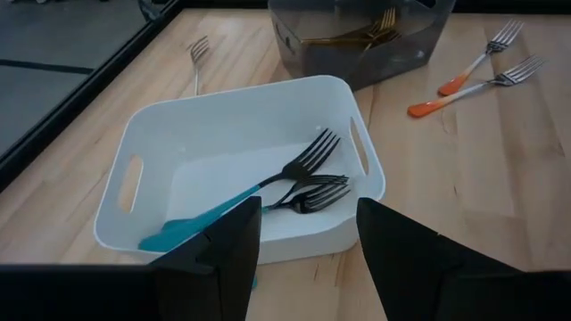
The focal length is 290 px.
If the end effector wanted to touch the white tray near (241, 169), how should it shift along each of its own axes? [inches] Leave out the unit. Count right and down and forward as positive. [-2.3, 2.1, 7.2]
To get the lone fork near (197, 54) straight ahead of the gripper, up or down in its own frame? up
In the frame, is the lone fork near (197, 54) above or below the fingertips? above
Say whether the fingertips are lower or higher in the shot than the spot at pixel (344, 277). higher
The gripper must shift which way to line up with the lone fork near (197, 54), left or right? left
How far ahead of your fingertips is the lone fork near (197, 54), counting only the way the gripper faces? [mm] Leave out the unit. 390
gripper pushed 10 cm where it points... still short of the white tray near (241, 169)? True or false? true
